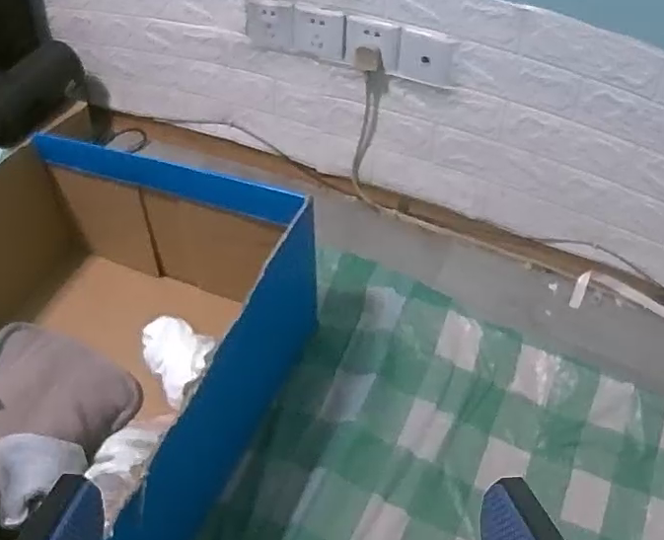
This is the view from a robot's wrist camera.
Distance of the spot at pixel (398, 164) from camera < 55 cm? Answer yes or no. No.
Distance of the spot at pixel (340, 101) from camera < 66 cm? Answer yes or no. No.
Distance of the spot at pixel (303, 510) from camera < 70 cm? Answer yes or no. Yes.
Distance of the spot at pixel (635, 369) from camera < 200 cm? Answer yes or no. Yes.
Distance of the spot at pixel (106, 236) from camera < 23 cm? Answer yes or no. No.
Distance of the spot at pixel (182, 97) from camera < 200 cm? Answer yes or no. Yes.
